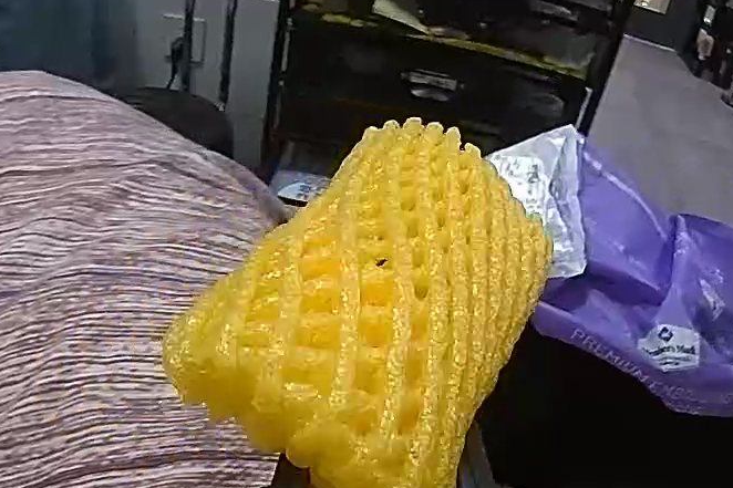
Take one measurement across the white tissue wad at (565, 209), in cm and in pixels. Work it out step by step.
Real size ~ 4.5 cm
Endpoints: (529, 138), (585, 249)
Size in pixels = sqrt((585 - 529)**2 + (249 - 138)**2) = 124 px
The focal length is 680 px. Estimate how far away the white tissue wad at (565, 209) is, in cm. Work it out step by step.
Depth = focal length * real size / size in pixels = 680 * 4.5 / 124 = 24.7 cm
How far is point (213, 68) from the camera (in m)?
1.121
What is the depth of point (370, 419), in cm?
9.2
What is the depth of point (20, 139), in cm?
31.7
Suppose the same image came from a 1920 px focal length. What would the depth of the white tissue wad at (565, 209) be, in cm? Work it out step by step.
Depth = focal length * real size / size in pixels = 1920 * 4.5 / 124 = 69.7 cm
